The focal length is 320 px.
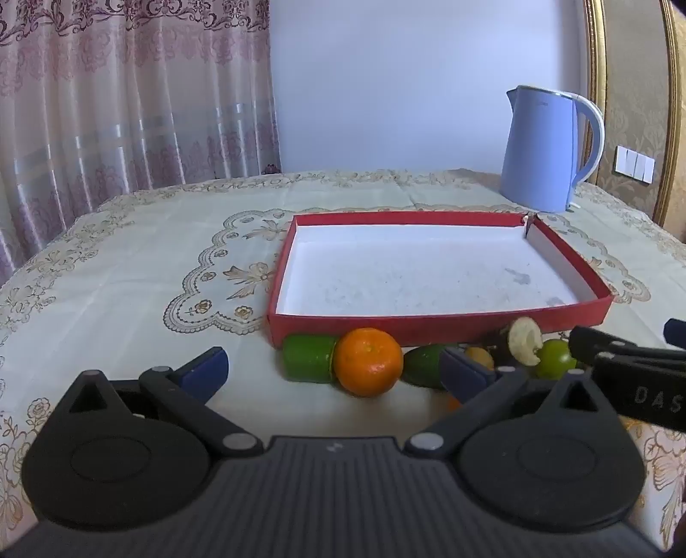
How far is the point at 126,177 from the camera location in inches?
29.65

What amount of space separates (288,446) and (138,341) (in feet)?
0.807

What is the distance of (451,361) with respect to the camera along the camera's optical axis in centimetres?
12.5

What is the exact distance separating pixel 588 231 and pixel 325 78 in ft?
3.594

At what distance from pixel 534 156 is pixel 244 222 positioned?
1.684 feet

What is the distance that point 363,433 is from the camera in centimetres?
17.4

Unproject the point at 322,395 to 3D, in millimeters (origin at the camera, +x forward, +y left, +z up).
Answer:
(201, 8, -81)

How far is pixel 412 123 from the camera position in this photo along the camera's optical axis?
1095mm

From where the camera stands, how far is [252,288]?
12.24 inches

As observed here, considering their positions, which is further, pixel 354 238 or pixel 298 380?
pixel 354 238

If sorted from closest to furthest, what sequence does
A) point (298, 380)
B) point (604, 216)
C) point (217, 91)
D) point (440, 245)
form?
point (298, 380) < point (440, 245) < point (604, 216) < point (217, 91)

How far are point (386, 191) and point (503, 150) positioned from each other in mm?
760

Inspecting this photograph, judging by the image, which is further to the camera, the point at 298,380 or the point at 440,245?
the point at 440,245

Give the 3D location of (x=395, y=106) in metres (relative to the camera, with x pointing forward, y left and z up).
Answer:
(1.082, -0.228, 0.627)

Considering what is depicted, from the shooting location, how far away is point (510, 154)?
0.514 meters

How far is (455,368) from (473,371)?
1.4 centimetres

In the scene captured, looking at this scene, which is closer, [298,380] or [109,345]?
[298,380]

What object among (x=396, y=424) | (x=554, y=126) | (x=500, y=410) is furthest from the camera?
(x=554, y=126)

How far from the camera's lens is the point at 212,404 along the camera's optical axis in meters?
0.191

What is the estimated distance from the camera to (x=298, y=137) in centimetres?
129.0

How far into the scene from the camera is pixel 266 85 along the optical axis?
1189mm

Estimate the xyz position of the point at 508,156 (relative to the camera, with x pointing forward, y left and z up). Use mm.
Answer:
(524, -336, 224)

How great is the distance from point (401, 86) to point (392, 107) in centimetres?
9.3
